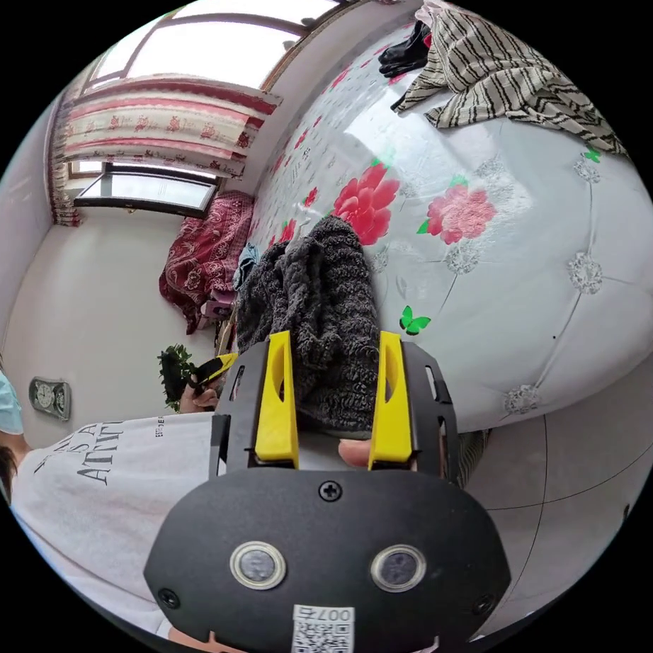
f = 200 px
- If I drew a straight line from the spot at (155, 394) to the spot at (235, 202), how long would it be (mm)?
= 1941
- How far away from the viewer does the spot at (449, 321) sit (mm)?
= 182
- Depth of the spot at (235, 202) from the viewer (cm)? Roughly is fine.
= 169
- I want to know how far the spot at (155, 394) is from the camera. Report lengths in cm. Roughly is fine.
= 123
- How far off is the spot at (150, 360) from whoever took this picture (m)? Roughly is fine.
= 1.30
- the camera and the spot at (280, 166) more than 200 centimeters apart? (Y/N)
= N.
